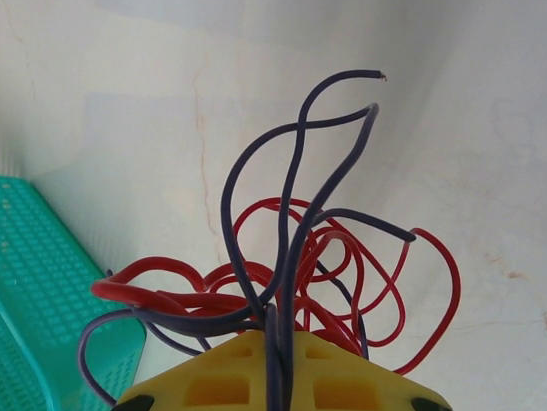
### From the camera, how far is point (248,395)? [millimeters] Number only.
70

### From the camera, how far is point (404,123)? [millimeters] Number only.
190

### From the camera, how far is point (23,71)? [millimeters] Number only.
444

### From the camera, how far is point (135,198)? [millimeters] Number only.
348

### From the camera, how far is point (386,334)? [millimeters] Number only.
216

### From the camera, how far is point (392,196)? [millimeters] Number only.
200

